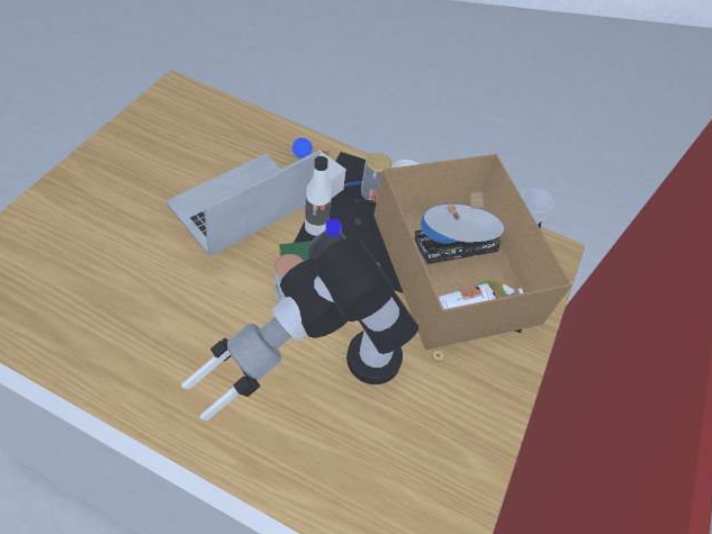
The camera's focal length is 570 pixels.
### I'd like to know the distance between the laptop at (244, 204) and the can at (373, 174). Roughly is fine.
Around 0.3m.

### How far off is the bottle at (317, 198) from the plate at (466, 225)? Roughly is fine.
Around 0.4m.

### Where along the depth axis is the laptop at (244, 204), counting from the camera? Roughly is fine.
Around 1.3m.

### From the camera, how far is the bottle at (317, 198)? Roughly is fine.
Around 1.3m.

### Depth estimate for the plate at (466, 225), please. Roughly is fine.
Around 1.3m.

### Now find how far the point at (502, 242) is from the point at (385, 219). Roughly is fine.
Around 0.3m.

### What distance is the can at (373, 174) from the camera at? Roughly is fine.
Around 1.4m.

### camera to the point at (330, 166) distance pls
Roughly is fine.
Around 1.5m.

